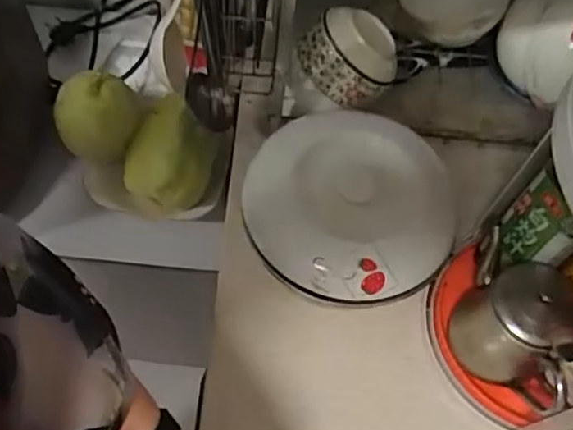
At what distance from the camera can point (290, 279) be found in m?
0.555

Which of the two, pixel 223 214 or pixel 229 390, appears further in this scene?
pixel 223 214

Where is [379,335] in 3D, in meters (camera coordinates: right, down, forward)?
(0.091, 0.120, 0.619)

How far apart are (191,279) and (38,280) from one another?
0.360 metres

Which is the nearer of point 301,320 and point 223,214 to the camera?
point 301,320

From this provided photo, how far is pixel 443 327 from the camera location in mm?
618

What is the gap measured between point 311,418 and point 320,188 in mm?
218

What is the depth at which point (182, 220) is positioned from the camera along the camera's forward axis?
0.720 meters

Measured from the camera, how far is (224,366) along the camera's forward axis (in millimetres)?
610

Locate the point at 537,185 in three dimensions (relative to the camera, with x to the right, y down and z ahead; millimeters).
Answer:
(206, -23, 532)

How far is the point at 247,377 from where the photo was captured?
0.604 m

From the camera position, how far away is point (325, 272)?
547 mm

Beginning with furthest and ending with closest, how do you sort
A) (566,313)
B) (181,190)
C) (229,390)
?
(181,190)
(229,390)
(566,313)

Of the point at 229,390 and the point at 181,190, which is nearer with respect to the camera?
the point at 229,390

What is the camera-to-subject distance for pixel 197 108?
66.4 centimetres

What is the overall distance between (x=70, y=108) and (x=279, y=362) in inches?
13.53

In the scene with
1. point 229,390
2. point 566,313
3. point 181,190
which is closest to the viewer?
point 566,313

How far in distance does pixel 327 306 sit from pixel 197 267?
173 millimetres

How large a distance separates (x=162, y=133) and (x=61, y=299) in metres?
0.332

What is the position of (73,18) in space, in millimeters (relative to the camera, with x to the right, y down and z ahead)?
(-272, -248, 798)

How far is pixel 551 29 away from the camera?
0.626m

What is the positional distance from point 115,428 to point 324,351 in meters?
0.284

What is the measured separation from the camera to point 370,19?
0.632m
